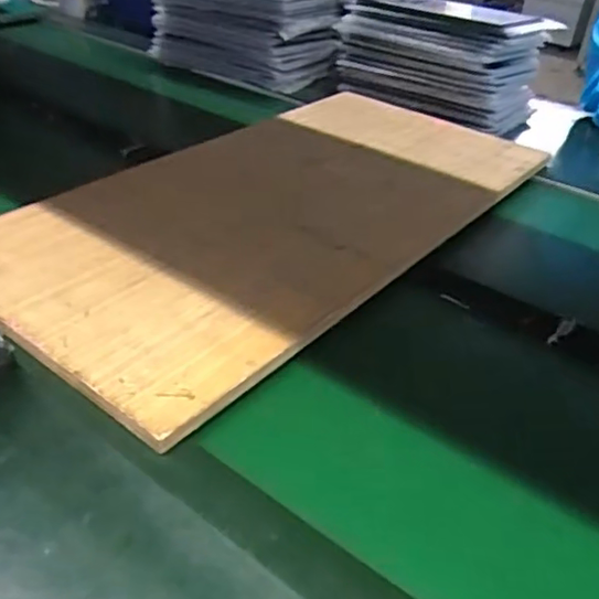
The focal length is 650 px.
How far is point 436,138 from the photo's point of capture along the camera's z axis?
0.930 meters

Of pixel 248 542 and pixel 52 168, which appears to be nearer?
pixel 248 542

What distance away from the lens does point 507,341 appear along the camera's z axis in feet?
1.959

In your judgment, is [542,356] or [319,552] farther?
[542,356]

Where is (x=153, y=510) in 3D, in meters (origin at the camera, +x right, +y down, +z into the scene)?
(-0.090, 0.130, 0.395)

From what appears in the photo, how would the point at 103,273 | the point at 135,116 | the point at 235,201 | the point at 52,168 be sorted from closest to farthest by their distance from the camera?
the point at 103,273
the point at 235,201
the point at 52,168
the point at 135,116

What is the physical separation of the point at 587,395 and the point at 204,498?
0.354 meters

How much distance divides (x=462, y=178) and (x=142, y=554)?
2.054 feet

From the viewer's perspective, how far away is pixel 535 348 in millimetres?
590

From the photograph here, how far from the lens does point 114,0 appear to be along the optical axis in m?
1.344

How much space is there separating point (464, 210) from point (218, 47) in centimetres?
58.7

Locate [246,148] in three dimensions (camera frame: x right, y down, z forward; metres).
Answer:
(-0.070, -0.197, 0.850)

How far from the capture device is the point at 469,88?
96.7 centimetres

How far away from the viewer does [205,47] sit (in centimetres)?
112.8

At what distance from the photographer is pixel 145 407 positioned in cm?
45.1

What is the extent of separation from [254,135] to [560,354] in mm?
497

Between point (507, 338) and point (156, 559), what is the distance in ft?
1.218

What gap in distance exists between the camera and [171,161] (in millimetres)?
807

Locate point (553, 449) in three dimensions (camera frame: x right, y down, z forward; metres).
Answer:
(0.224, 0.133, 0.588)

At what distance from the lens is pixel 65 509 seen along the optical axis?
392 millimetres

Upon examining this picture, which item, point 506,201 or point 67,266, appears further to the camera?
point 506,201

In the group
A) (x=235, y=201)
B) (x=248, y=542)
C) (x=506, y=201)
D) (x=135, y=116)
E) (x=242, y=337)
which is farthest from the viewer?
(x=135, y=116)

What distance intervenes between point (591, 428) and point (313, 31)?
79.6cm
